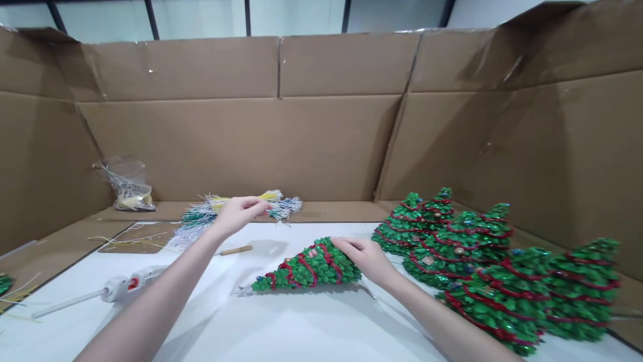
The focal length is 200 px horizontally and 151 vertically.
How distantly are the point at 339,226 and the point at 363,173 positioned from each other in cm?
26.6

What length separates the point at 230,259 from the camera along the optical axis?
1.215 ft

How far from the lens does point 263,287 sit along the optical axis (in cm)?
29.2

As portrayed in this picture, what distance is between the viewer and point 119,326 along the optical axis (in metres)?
0.14

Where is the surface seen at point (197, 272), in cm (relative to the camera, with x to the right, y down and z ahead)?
(-16.1, 16.1, 22.1)

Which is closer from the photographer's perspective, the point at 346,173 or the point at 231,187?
the point at 231,187

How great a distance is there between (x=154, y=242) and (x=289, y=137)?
0.54 m

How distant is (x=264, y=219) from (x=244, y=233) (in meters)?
0.11

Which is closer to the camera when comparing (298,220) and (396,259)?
(396,259)

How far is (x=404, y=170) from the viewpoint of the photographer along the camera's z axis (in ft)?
2.50

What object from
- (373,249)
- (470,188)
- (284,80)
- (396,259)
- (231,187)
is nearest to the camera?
(373,249)

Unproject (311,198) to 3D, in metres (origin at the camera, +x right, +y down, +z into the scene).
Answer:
(-0.039, 0.083, 0.738)

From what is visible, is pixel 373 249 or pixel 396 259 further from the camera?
pixel 396 259

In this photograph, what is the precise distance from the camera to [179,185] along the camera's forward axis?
606 mm

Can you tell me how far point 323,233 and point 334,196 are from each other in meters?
0.25

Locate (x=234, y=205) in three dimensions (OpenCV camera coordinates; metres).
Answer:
(-0.138, 0.052, 0.294)

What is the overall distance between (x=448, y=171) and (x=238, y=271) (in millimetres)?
751

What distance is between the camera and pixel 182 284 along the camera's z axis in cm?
19.9

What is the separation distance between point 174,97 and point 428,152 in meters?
0.80

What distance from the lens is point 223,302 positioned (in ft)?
0.88

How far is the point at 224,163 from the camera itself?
614 mm

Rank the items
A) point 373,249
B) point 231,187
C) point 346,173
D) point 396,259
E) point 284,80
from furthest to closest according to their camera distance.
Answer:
point 346,173, point 231,187, point 284,80, point 396,259, point 373,249

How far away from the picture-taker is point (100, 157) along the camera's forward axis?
1.645 ft
